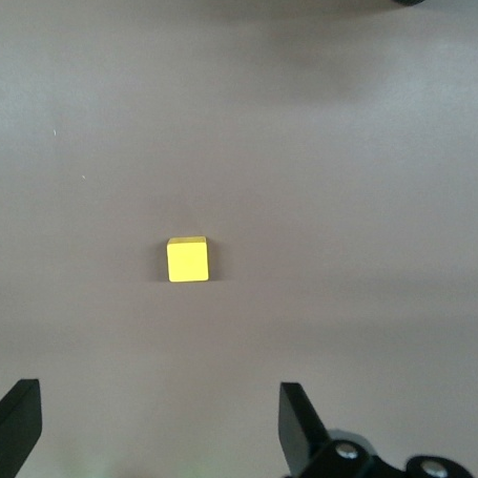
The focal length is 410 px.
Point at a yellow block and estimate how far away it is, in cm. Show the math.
Pixel: (189, 260)
Edges: (186, 238), (188, 282)
Apparent span = √((188 − 186)² + (282 − 238)²) = 44 px
Actual span ≈ 5.6 cm
Distance from the camera = focal length × actual span ÷ apparent span = 410 × 5.6 ÷ 44 = 52.2 cm
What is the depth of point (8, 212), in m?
0.557
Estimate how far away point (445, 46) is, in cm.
50.3
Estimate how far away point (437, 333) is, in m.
0.567
